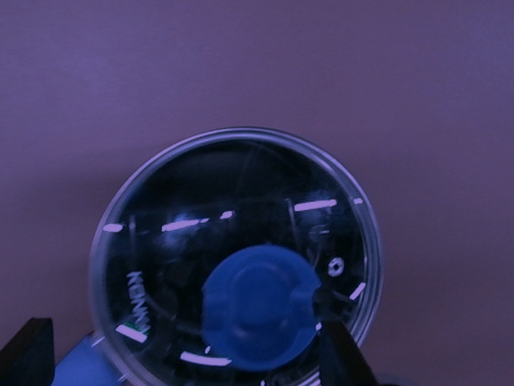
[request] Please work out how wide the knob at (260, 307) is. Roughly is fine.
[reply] Somewhere near 2 inches.
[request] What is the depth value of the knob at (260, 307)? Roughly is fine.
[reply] The knob at (260, 307) sits about 8 inches away.
